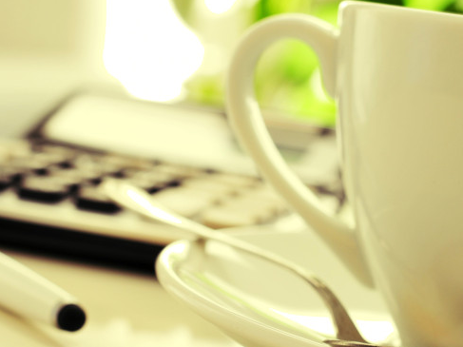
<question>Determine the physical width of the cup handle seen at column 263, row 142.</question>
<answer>~2 cm</answer>
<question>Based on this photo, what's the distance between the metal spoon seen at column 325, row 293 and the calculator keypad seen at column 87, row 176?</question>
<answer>~10 cm</answer>
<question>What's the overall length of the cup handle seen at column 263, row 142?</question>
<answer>~6 cm</answer>
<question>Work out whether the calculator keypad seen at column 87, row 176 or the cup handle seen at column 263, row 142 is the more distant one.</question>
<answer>the calculator keypad</answer>
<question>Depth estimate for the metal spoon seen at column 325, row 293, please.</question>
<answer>~27 cm</answer>
